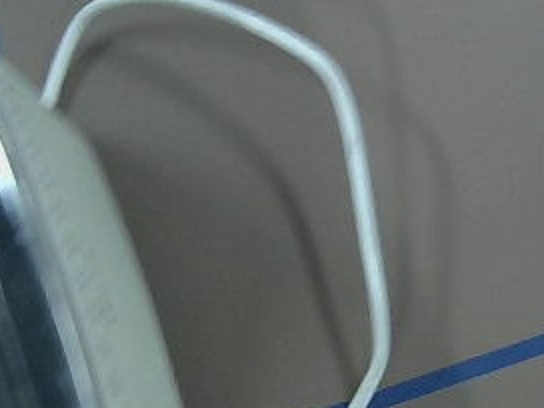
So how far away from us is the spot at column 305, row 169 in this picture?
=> 48.9 centimetres.
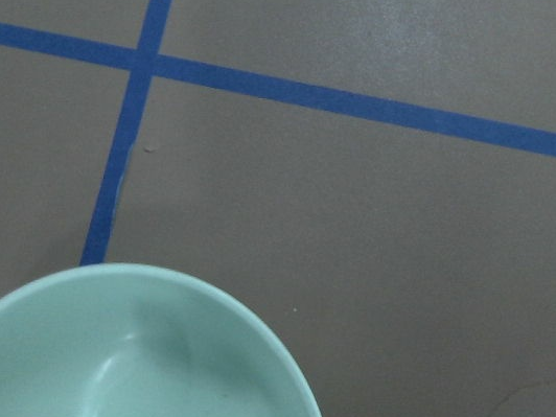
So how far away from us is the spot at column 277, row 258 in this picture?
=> 20.3 centimetres.
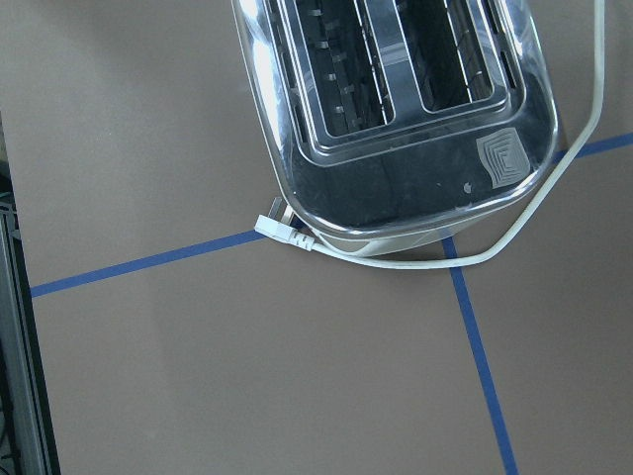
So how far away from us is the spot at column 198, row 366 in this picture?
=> 41.6 centimetres.
